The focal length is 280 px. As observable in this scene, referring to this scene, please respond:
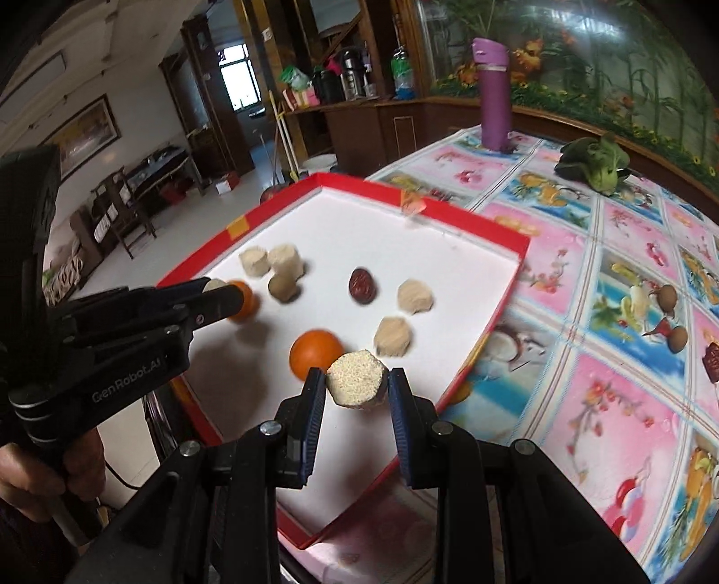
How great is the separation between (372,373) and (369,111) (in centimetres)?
144.7

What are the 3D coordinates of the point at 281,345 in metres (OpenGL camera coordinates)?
(-0.050, -0.028, -0.182)

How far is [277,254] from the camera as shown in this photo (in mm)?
207

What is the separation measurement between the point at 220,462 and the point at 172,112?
5.22 metres

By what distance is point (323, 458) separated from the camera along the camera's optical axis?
0.13 metres

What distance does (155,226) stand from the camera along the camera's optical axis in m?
2.70

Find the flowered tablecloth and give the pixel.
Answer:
(607, 395)

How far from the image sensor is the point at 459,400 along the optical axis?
143 mm

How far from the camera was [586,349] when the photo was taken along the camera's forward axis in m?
0.14

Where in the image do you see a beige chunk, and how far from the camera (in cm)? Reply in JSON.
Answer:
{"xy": [356, 380], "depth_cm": 11.2}

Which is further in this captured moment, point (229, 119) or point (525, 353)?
point (229, 119)

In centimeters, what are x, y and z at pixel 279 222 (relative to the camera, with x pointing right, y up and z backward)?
(-8.6, 9.1, -29.3)

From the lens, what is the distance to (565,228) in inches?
8.80

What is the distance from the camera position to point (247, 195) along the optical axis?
8.081 feet

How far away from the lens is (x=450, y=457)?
0.204ft

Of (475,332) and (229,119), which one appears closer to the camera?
(475,332)

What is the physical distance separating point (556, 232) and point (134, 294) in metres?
0.35

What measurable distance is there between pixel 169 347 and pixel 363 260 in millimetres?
172

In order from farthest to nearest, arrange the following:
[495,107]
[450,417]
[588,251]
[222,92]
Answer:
[222,92], [495,107], [588,251], [450,417]
